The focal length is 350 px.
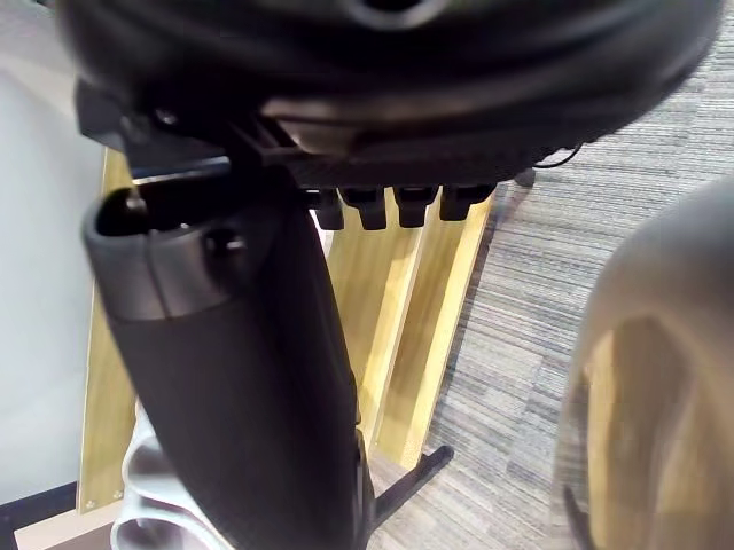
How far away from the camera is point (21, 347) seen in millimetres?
308

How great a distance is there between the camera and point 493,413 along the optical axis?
60.2 cm

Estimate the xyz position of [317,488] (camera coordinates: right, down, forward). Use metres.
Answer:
(-0.011, 0.039, 0.063)

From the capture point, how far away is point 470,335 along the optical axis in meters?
0.628

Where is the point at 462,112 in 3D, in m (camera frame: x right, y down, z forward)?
(0.012, -0.022, 0.046)

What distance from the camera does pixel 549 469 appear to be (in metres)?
0.551

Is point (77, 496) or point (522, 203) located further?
point (522, 203)

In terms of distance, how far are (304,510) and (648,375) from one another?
198mm

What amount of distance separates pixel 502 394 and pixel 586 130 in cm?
61.3

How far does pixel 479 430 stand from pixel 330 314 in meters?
0.639

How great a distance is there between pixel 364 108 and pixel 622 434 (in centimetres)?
23.6

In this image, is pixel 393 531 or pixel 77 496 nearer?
pixel 77 496

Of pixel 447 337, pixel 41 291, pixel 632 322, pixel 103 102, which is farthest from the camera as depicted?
pixel 447 337

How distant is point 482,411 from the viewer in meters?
0.613

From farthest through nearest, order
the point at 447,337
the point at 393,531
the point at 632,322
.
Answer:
the point at 393,531 → the point at 447,337 → the point at 632,322

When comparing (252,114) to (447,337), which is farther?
(447,337)

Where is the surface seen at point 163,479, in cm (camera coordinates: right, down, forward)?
(-19.6, 18.4, 31.5)

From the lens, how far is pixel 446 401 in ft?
2.141

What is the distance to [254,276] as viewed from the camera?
0.047 metres

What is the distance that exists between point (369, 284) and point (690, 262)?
0.983 feet

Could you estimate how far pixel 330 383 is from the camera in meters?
0.062

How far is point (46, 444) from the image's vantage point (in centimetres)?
34.3

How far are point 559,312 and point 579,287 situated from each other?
0.161 feet
